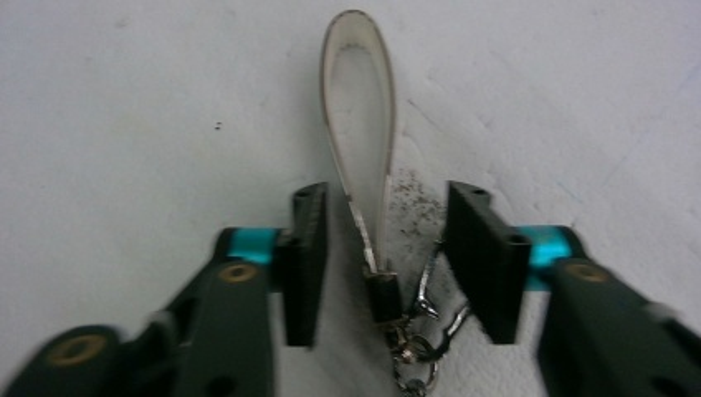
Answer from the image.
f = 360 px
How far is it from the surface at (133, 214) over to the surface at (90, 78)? They're about 47 mm apart.
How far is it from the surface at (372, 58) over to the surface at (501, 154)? They're about 53 mm apart.
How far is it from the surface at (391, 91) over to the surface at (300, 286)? They're about 75 mm apart.
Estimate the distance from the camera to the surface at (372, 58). Roughly 119 mm from the viewpoint.
